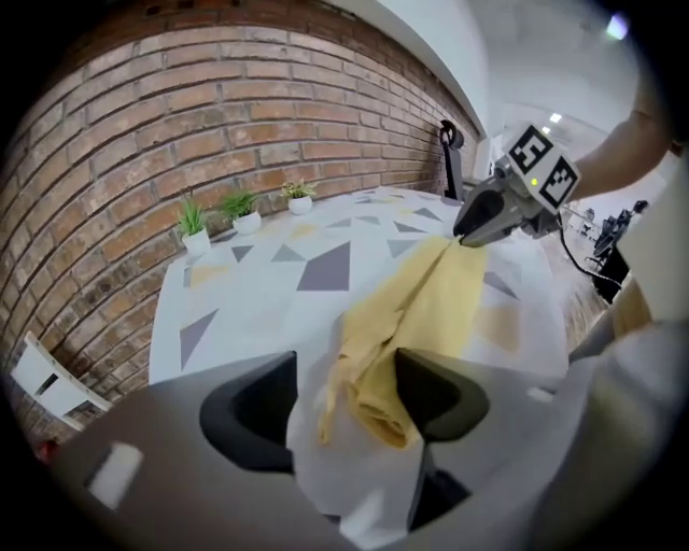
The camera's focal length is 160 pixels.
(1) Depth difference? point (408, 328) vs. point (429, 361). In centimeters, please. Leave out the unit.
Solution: 4.2
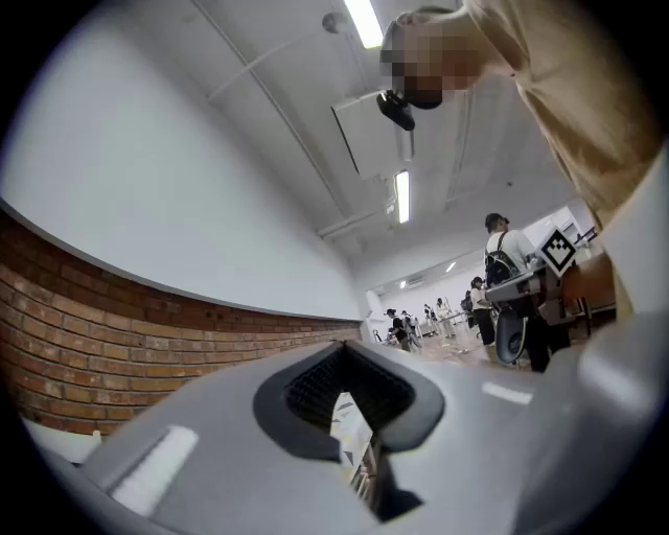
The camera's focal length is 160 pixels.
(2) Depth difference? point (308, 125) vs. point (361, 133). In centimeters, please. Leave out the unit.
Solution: 21.1
